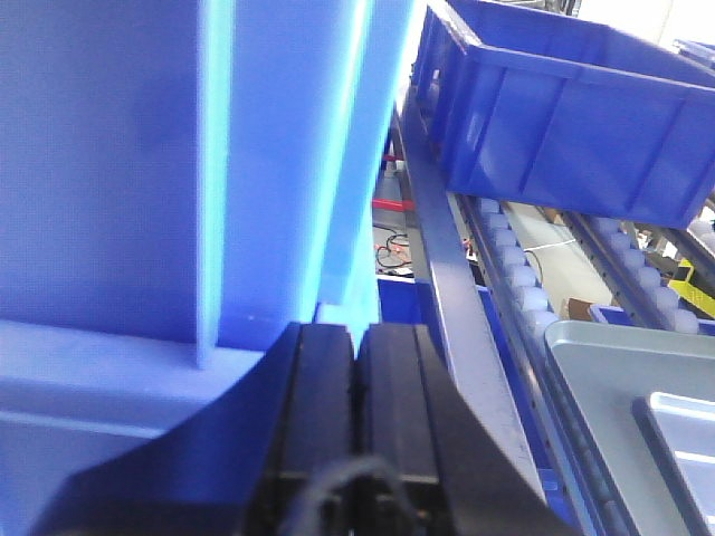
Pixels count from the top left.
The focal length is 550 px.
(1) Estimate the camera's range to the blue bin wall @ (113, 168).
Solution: Close to 12.5 centimetres.
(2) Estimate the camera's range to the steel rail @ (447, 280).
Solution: Close to 49.3 centimetres.
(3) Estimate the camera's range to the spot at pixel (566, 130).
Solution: Close to 60.9 centimetres.
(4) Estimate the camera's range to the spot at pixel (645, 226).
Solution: Close to 72.1 centimetres.
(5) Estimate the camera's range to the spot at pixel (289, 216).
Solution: Close to 13.1 centimetres.
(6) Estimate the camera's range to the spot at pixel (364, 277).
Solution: Close to 18.3 centimetres.
